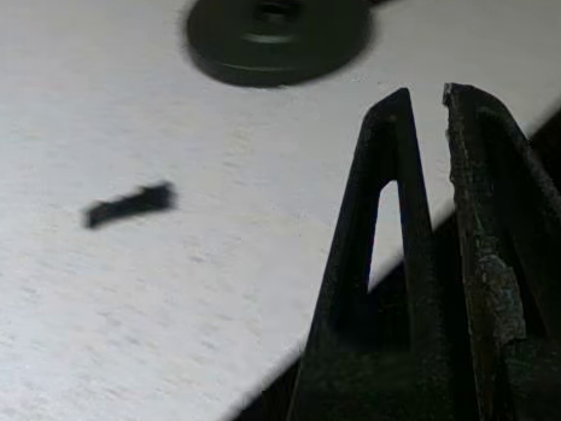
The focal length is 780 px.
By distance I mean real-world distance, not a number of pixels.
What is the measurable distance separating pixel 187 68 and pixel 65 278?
18.3 centimetres

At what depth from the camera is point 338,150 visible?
46.9 centimetres

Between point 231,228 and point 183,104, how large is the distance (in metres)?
0.12

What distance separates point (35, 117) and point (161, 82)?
8.3 cm

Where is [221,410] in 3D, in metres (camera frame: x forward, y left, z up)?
(0.367, 0.025, -0.089)

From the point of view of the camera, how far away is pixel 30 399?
1.264 ft

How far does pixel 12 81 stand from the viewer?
564 mm

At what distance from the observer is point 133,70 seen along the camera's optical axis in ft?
1.83

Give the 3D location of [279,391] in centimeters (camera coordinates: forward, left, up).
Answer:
(36.8, -0.1, -8.2)

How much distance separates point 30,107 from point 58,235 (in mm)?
125

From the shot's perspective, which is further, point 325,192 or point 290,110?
point 290,110

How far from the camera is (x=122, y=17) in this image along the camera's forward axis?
60.7cm

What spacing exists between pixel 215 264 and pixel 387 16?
25.0 cm

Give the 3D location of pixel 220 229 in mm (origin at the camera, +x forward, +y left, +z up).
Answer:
(441, 32, -10)

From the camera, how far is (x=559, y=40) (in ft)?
1.71

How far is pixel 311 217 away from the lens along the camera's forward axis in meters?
0.43

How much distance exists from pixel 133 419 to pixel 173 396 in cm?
1.9

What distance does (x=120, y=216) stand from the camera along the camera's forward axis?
45.9cm

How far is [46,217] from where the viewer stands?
0.47 m
